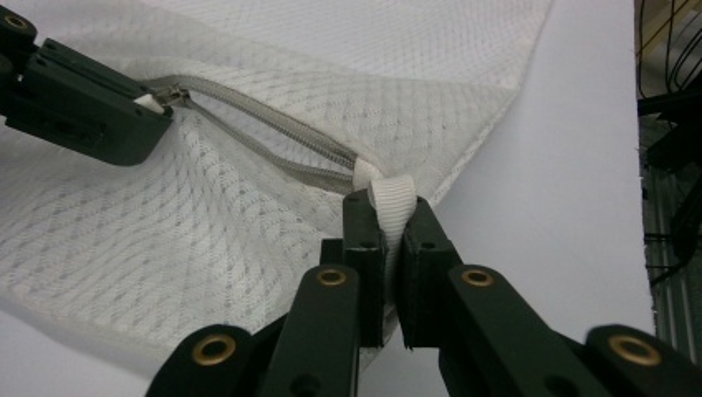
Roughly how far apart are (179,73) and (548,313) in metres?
0.18

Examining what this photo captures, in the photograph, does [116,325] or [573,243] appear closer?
[116,325]

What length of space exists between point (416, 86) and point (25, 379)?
0.21 meters

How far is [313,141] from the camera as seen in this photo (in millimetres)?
140

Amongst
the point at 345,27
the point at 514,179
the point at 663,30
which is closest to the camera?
the point at 514,179

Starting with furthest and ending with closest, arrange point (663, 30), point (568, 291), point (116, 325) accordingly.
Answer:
point (663, 30) → point (568, 291) → point (116, 325)

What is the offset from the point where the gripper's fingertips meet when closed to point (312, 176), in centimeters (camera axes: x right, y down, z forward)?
(-2.5, -1.6, 4.2)

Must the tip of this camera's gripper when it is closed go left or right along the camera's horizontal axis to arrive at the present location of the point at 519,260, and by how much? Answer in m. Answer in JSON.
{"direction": "right", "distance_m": 0.064}

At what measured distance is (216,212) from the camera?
140 mm

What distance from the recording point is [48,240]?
135 mm

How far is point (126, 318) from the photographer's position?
4.81 inches

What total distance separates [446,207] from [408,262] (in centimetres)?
9.1

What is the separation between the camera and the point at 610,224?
17.5 centimetres

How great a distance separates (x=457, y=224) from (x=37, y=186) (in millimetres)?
175

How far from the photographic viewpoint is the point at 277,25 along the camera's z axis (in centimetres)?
22.8

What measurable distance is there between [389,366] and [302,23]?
0.21 m

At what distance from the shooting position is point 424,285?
7.6 cm

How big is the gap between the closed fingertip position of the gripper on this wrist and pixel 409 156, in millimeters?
66

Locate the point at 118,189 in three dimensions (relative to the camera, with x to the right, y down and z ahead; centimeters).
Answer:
(-9.6, -0.4, 14.7)

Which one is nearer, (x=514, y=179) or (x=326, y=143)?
(x=326, y=143)

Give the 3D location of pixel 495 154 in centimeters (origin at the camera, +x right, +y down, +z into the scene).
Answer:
(7.7, -2.3, 19.0)

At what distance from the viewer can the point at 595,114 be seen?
8.84 inches

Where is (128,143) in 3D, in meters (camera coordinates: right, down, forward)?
(-0.082, -0.020, 0.132)

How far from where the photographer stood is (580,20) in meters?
0.30

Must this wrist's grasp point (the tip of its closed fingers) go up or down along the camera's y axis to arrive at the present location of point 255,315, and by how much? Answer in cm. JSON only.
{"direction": "down", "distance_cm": 2.9}

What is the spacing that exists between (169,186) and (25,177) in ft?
0.19

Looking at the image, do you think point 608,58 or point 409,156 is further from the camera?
point 608,58
